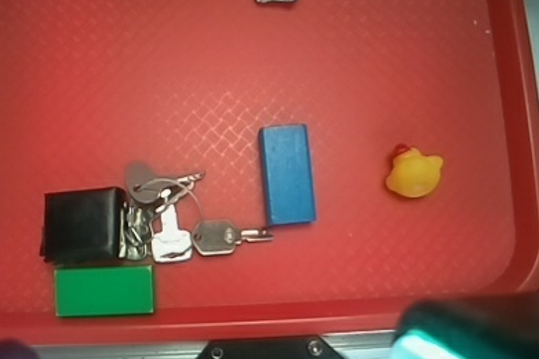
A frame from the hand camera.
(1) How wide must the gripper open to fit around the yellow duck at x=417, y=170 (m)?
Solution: Around 0.031 metres.
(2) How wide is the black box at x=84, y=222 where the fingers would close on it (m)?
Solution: Around 0.050 metres.
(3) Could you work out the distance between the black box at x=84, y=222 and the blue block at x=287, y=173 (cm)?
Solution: Around 12.8 centimetres.
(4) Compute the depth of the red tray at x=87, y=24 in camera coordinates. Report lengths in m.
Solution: Around 0.305 metres.
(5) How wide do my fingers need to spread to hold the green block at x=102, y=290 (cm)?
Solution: Around 3.0 centimetres.
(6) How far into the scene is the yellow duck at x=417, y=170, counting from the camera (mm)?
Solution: Around 278 millimetres.
